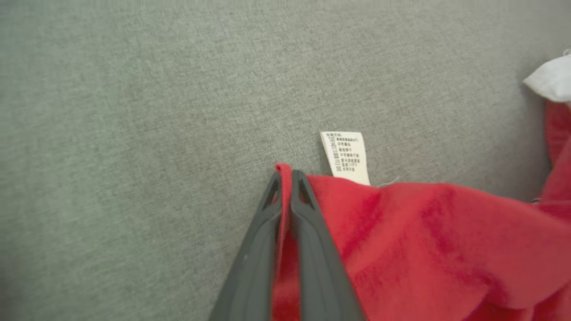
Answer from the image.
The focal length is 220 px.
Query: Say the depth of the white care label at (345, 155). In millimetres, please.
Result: 110 millimetres
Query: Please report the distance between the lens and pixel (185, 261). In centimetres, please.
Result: 8.8 centimetres
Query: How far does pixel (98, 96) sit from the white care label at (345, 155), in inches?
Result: 4.8 inches
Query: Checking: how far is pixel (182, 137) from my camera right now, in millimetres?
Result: 100 millimetres
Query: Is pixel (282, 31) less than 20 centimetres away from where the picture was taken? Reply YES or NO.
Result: YES
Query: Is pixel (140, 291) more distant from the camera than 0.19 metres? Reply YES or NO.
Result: NO
